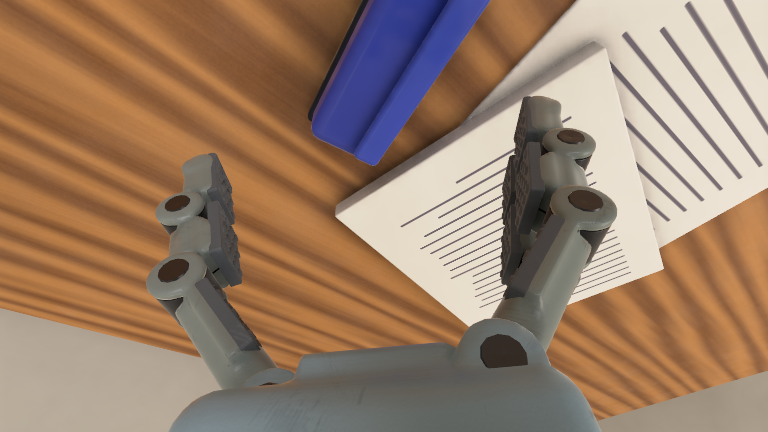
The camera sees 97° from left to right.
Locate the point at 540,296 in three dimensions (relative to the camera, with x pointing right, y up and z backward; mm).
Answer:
(31, -16, -68)

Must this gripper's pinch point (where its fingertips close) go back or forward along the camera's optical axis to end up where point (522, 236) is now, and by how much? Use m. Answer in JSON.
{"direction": "back", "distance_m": 0.031}

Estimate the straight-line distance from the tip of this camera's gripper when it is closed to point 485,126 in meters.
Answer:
0.14

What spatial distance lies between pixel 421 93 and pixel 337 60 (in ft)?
0.21

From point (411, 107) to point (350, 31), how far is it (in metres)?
0.06

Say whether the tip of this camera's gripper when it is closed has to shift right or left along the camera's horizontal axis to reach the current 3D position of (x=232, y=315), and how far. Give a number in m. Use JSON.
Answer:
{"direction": "left", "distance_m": 0.030}

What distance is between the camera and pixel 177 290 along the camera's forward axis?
8.9 centimetres

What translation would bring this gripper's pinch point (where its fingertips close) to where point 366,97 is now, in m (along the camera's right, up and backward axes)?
(-0.004, 0.047, -0.063)

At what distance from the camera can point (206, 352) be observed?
8.2 cm

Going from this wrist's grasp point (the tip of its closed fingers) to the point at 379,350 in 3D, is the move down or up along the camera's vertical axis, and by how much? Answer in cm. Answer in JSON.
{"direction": "down", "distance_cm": 4.8}

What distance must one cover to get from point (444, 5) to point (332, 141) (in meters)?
0.10

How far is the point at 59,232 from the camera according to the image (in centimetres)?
32.1

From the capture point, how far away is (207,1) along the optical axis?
0.20 m

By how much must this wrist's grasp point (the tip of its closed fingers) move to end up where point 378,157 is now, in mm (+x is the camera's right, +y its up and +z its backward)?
(3, 15, -84)

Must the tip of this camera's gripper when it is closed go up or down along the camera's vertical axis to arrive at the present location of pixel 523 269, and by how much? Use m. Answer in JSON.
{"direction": "down", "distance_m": 0.035}

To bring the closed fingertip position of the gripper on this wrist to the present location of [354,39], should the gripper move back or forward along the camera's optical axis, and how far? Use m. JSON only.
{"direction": "forward", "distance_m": 0.047}

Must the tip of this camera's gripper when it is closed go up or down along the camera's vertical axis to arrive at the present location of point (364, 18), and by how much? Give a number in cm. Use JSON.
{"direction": "up", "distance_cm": 8.2}

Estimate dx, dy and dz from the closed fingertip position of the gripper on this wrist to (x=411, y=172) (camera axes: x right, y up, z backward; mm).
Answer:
(28, 11, -131)

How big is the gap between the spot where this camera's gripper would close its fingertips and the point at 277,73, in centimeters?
13.4

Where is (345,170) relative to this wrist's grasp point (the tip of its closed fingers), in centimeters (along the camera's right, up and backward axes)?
(-2.6, 1.5, -15.0)
